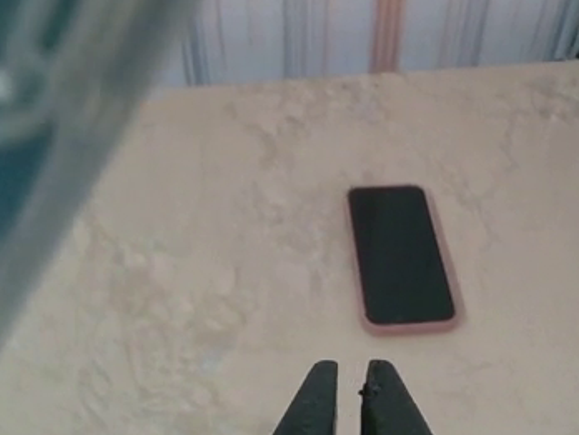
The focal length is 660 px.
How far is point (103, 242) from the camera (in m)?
0.540
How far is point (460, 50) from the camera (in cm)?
81.1
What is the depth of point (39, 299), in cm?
49.9
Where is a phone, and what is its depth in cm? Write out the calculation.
Position in the image: (406, 289)
Edge pixels: (358, 264), (441, 252)
Size in the image = sqrt((441 - 358)^2 + (264 - 252)^2) = 84 px
Actual size ≈ 6.9 cm
Depth = focal length * actual size / size in the image = 660 * 6.9 / 84 = 54.2 cm
